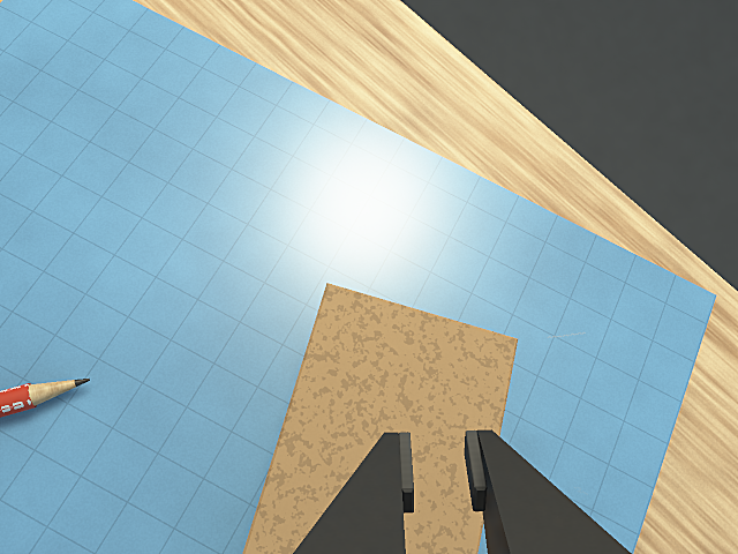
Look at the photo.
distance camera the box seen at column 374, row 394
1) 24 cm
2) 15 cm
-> 1)
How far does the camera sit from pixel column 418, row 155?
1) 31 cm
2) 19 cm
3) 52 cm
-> 1)
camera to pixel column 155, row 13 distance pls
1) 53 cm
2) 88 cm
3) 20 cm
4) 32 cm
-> 4)
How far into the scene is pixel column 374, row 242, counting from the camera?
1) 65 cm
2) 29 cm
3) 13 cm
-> 2)
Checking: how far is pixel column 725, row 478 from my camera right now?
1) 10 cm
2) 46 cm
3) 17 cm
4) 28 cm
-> 4)
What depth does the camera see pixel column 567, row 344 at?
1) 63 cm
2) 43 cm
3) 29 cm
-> 3)
